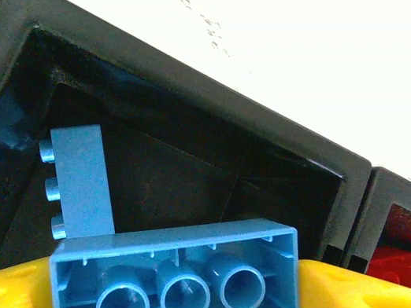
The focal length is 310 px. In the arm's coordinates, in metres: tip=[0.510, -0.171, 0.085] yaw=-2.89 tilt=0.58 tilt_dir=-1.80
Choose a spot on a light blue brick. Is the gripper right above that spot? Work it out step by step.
Light blue brick: pixel (176, 294)
Where the gripper would land: (179, 275)
Offset right in the picture ≈ -0.003 m
Offset up in the picture ≈ -0.003 m
Picture right, in the arm's axes = (cos(yaw), sin(yaw)) = (cos(-2.89), sin(-2.89)) = (-0.969, -0.249)
Picture up, in the arm's axes = (-sin(yaw), cos(yaw)) = (0.249, -0.969)
Move = offset right × picture right + offset up × picture up = -0.003 × (-0.969, -0.249) + (-0.003) × (0.249, -0.969) = (0.002, 0.004) m
Goal = tip + move = (0.510, -0.171) + (0.002, 0.004) = (0.512, -0.167) m
Distance to move = √(0.002² + 0.004²) = 0.004 m
Lined up (within 0.02 m)? 0.004 < 0.02, so yes
